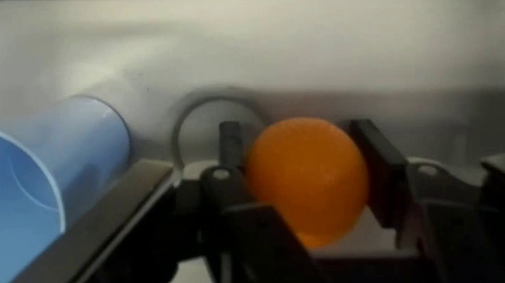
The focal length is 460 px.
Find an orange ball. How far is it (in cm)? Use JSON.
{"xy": [309, 180], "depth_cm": 13.7}
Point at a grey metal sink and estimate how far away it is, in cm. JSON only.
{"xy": [261, 27], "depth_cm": 16.5}
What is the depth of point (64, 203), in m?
0.125
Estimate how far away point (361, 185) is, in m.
0.141
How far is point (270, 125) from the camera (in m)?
0.171
